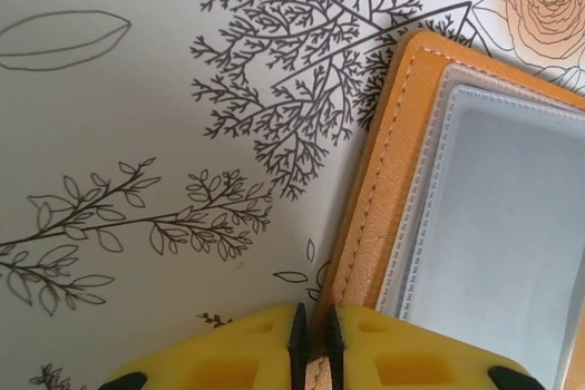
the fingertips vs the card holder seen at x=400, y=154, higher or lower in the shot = lower
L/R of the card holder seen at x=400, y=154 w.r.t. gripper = right
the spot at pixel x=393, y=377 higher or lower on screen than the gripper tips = lower
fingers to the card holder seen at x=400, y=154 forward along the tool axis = 13 mm
